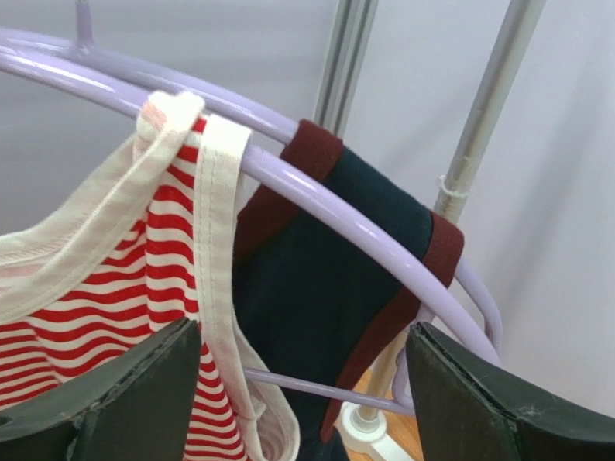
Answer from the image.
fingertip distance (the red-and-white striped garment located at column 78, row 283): 0.084 meters
